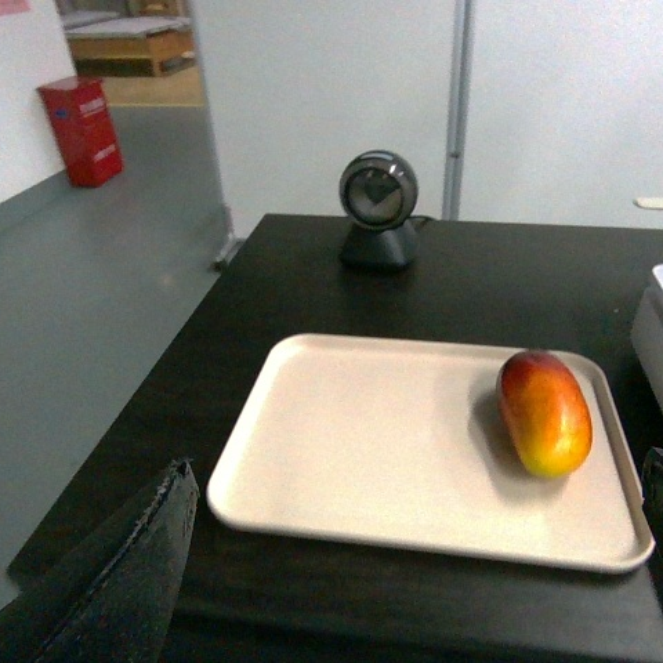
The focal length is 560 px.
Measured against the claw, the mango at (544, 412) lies right.
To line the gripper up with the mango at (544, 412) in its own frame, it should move 0.117 metres right and 0.167 metres down.
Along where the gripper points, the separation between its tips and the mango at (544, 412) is 0.232 metres.
